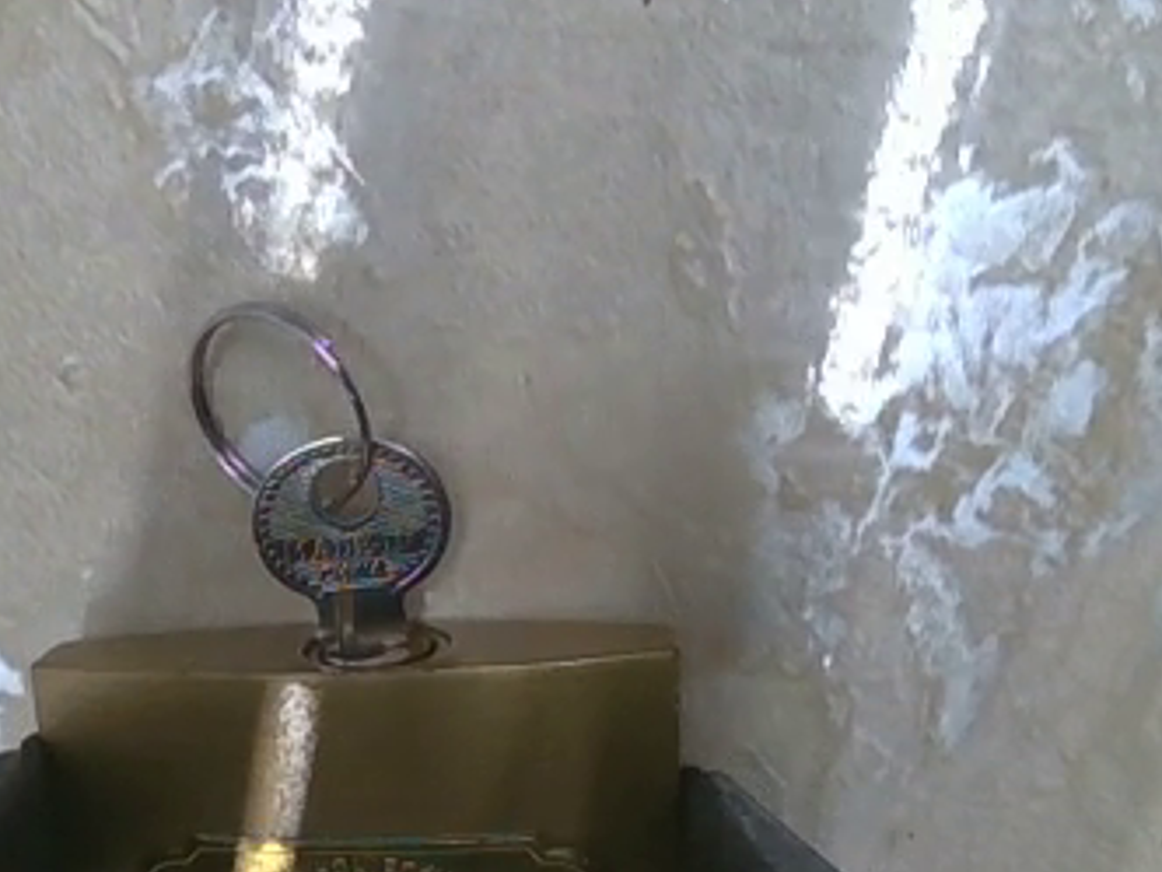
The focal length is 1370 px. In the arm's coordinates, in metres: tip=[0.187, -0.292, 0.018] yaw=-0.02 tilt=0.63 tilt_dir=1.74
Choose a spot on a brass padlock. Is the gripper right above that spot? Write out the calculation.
Brass padlock: pixel (376, 842)
Spot straight below the gripper: (367, 800)
Error right in the picture ~ 0.002 m
Error up in the picture ~ 0.000 m
Picture right, in the arm's axes = (cos(yaw), sin(yaw)) = (cos(-0.02), sin(-0.02)) = (1.000, -0.020)
Picture up, in the arm's axes = (-sin(yaw), cos(yaw)) = (0.020, 1.000)
Move = error right * picture right + error up * picture up = 0.002 * (1.000, -0.020) + 0.000 * (0.020, 1.000) = (0.002, 0.000) m
Goal = tip + move = (0.187, -0.292) + (0.002, 0.000) = (0.189, -0.292) m
Length of the move = sqrt(0.002**2 + 0.000**2) = 0.002 m
Lined up (within 0.02 m)? 0.002 < 0.02, so yes
